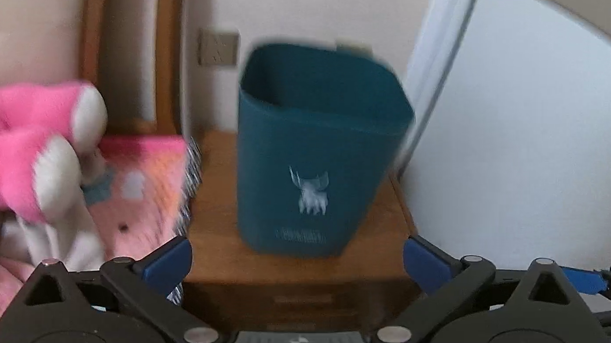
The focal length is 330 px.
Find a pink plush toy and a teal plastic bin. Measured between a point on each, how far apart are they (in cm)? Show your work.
Pink plush toy: at (19, 142), depth ≈ 32.0 cm
Teal plastic bin: at (324, 120), depth ≈ 32.6 cm
Offset across the image ≈ 40.4 cm
Depth offset = 32.6 − 32.0 = 0.6 cm
Distance = √(offset across the image² + depth offset²) = √(40.4² + 0.6²) = 40.4 cm
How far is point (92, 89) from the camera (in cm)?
46.6
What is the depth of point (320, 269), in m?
0.525
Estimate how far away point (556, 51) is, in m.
0.353
